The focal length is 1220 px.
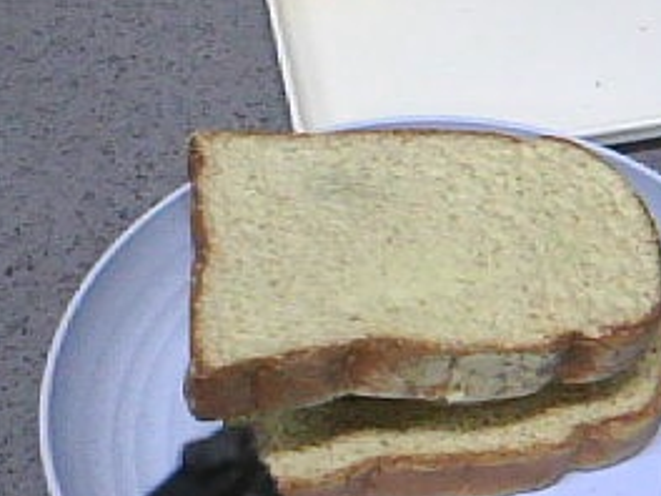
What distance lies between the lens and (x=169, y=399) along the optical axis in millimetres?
395

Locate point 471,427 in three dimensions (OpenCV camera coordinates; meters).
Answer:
(0.041, 0.052, 0.354)

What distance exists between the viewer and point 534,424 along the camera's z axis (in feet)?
1.155

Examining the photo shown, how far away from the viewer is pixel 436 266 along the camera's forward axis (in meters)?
0.354

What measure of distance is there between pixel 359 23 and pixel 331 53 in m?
0.026

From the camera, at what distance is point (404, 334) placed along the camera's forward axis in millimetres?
331

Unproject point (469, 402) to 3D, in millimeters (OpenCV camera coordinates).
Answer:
(41, 45, 358)

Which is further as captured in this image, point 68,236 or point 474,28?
point 474,28

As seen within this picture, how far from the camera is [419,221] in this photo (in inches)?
14.60

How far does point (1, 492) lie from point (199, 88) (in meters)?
0.204

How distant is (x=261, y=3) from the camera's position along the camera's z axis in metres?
0.571

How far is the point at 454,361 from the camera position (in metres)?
0.331

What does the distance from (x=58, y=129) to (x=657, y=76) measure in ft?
0.808

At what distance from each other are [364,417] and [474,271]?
0.175 feet

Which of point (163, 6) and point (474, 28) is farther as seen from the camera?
point (163, 6)

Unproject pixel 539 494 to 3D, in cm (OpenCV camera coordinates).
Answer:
(6.2, 7.3, 36.0)

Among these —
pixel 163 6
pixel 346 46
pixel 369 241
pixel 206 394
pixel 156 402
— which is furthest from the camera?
pixel 163 6

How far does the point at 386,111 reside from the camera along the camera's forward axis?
50.2 cm

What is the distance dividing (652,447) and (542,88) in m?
0.188

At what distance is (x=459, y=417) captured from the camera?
356mm

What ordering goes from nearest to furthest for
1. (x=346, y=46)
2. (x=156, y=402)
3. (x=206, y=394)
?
1. (x=206, y=394)
2. (x=156, y=402)
3. (x=346, y=46)

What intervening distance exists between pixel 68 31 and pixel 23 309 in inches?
6.77
